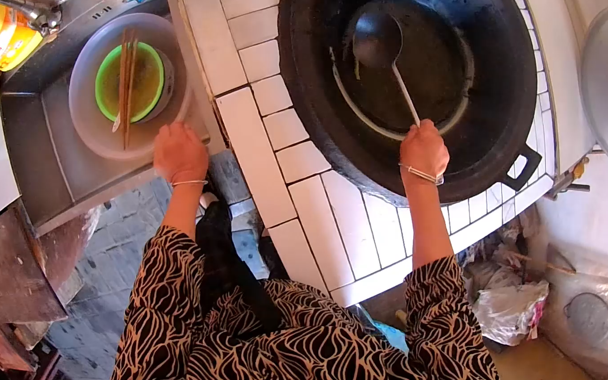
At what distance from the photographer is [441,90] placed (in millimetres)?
626

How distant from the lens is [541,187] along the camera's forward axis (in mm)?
596

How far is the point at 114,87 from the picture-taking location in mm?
465

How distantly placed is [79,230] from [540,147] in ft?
4.718

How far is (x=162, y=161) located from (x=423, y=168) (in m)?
0.410

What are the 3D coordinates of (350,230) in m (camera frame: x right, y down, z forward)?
(0.087, 0.076, 0.509)

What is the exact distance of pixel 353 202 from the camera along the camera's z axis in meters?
0.496

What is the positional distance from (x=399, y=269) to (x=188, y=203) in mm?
432

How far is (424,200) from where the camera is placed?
37.7 centimetres

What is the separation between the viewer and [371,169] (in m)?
0.448

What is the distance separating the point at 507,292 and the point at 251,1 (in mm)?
1590

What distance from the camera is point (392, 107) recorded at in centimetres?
62.2

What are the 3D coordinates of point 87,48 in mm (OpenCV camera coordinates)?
(-471, -300, 398)

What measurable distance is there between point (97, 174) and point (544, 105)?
1.271m

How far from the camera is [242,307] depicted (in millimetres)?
406

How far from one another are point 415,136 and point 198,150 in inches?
13.34

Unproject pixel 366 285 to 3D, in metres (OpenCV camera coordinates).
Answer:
(0.130, 0.202, 0.546)

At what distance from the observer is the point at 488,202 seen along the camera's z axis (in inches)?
21.99
